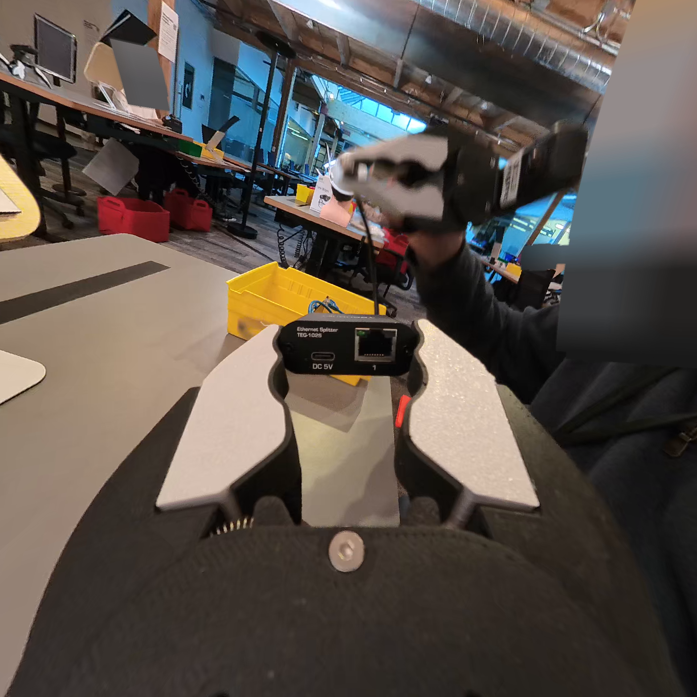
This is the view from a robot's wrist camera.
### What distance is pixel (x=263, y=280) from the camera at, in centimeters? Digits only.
63.9

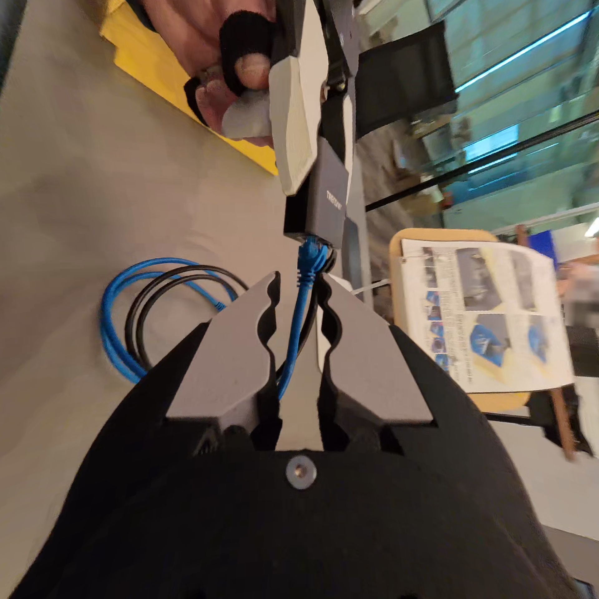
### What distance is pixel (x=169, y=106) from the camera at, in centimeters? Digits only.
33.6

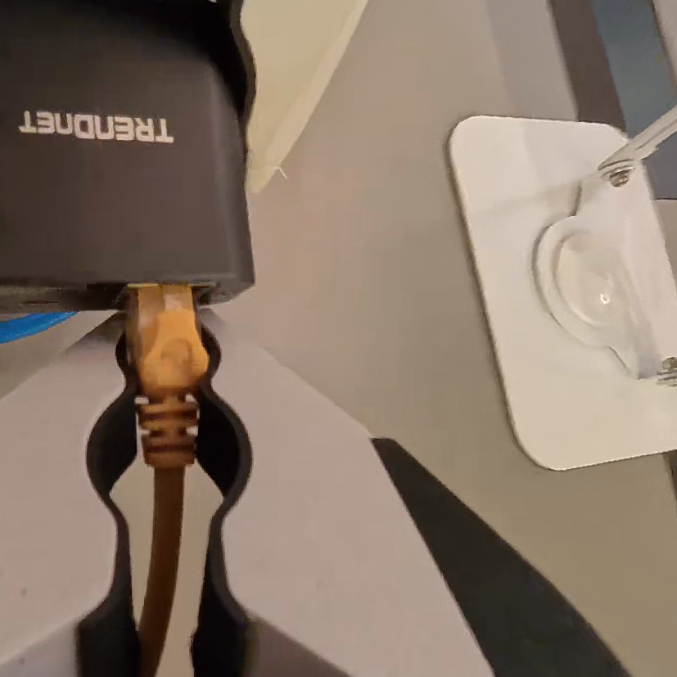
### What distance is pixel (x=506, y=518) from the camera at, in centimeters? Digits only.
40.3

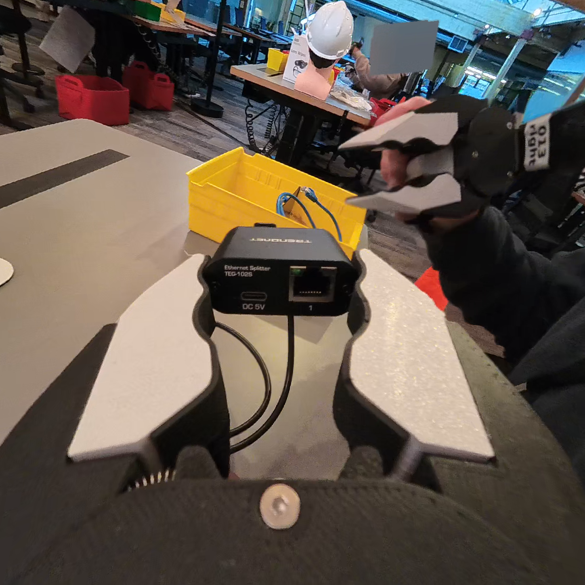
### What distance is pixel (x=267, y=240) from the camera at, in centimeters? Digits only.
12.4

